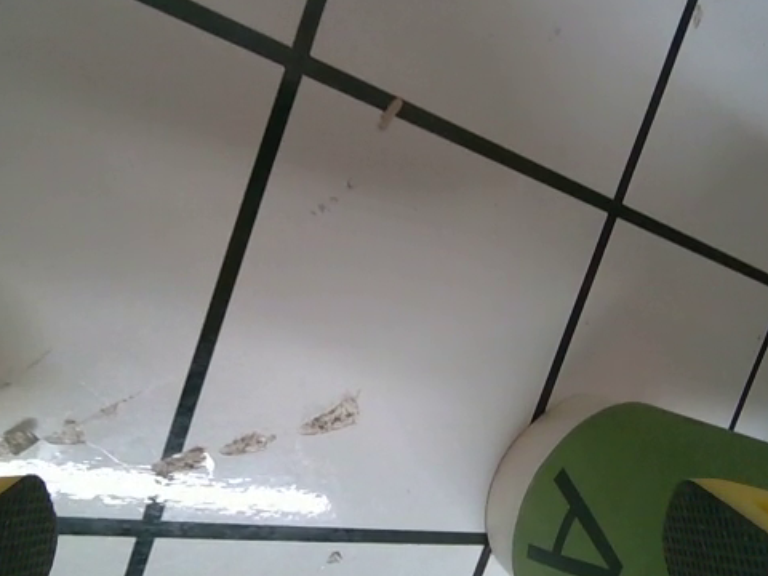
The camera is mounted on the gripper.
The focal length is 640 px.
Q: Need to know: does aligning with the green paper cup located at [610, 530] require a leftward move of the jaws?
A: nope
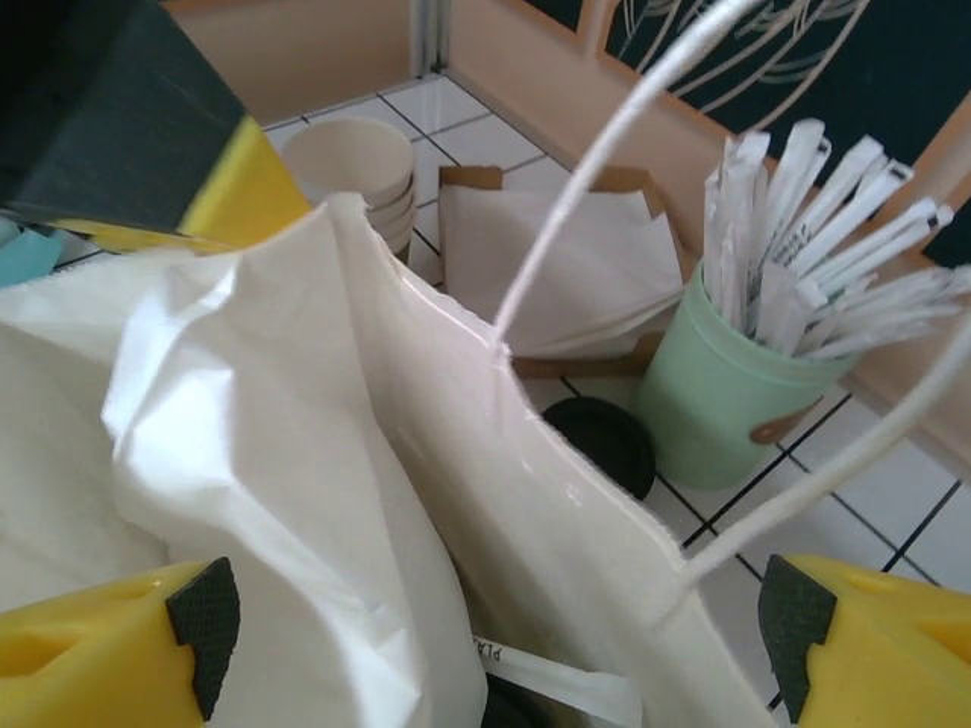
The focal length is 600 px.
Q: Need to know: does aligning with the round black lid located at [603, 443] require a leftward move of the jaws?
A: nope
